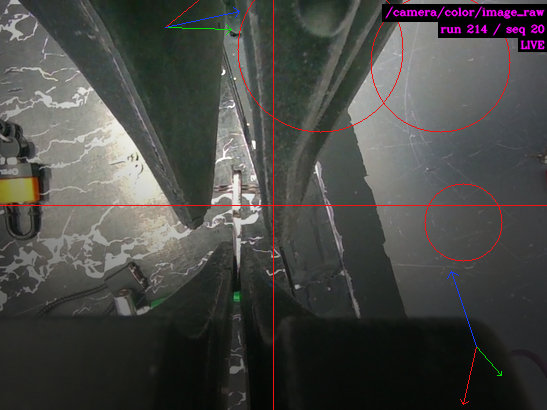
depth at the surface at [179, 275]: 41 cm.
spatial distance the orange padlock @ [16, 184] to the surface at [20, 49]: 15 cm.
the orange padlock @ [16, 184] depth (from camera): 36 cm.
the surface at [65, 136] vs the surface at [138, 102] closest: The surface at [138, 102].
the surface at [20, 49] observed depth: 38 cm.
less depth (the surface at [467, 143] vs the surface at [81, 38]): The surface at [81, 38].
